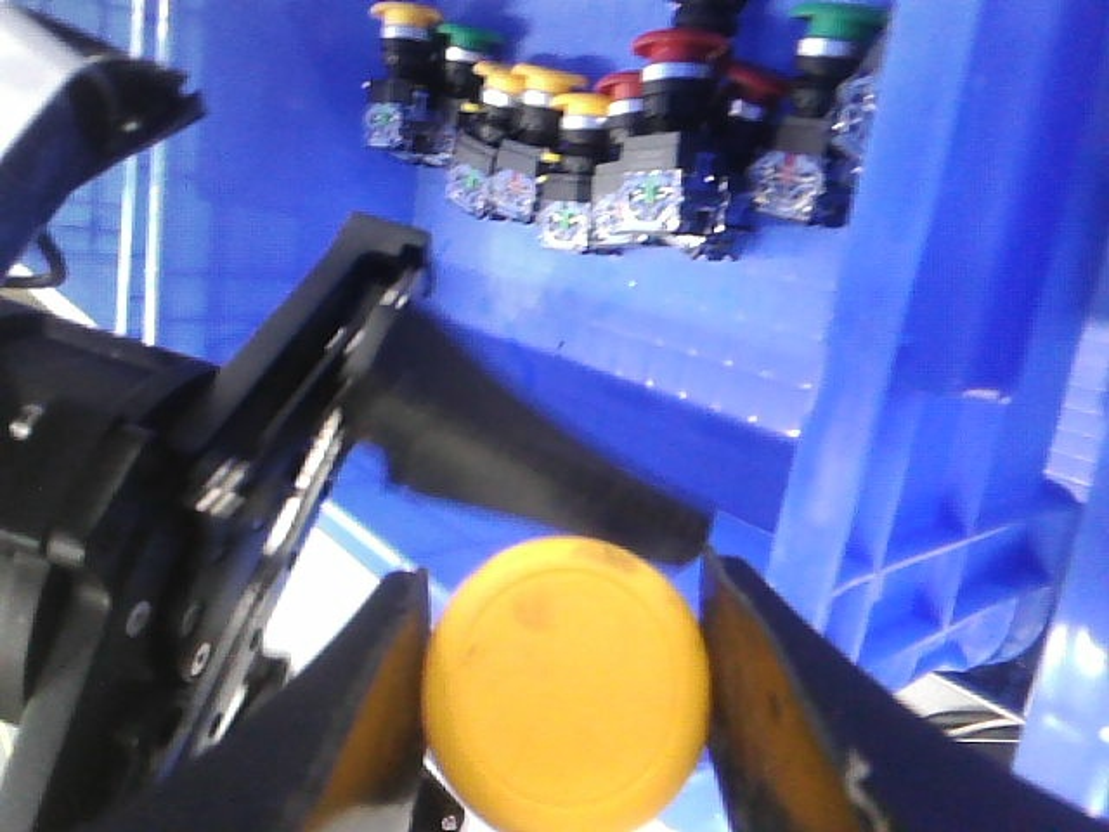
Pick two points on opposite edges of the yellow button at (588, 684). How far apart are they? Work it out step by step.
True size ≈ 2.8 cm
Opposite edges: (423, 684), (709, 684)
Size in the image = 709 - 423 = 286 px
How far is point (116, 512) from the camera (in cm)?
13.1
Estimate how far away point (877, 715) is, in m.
0.073
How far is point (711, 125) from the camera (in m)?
0.338
